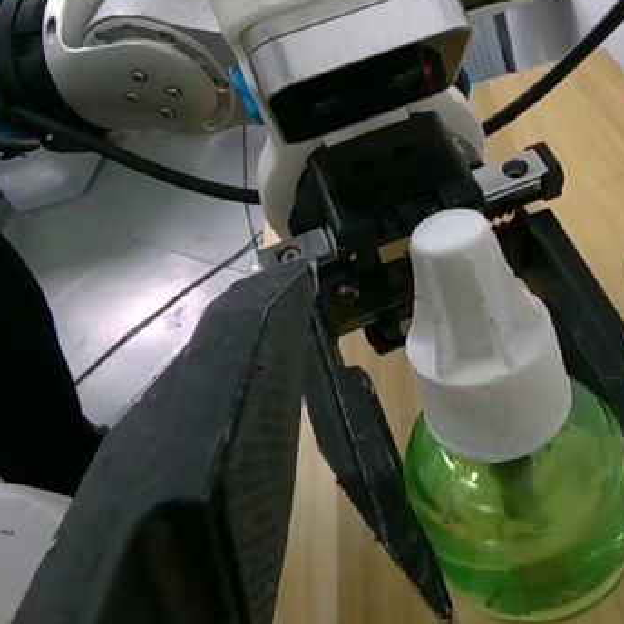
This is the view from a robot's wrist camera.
> Is the small white cap at (487, 367) narrow enough to be grasped by fingers that can open only to 1cm?
No.
> Going from the small white cap at (487, 367) to the green bottle at (516, 458), what are the camera-frame left/right, up/down and forward/back distances? (Unit: centimeters) Use signs: + is left and up and forward.
(-0.6, -1.7, 0.6)
